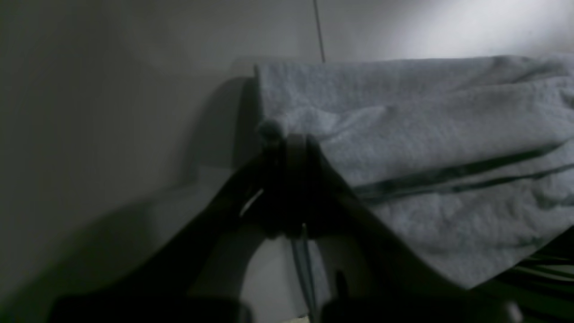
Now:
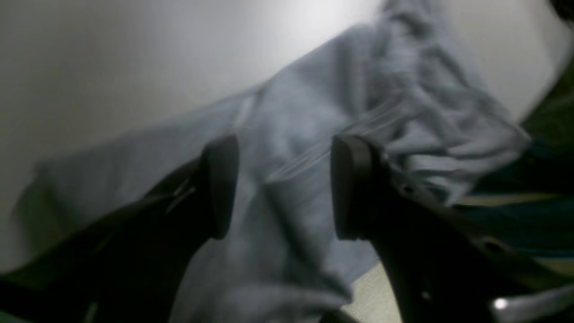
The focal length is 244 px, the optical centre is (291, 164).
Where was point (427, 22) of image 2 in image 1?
out of view
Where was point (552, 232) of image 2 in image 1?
out of view
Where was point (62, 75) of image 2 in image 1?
out of view
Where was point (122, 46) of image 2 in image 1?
out of view
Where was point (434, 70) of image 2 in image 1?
out of view
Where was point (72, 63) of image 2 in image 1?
out of view
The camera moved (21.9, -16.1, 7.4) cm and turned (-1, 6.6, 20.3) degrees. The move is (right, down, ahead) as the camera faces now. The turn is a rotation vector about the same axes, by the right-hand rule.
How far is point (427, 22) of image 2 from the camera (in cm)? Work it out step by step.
In image 1: out of view, so can't triangulate
Depth by eye ≈ 24.9 cm
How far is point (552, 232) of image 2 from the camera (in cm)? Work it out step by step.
In image 1: out of view, so can't triangulate
Depth by eye ≈ 70.9 cm
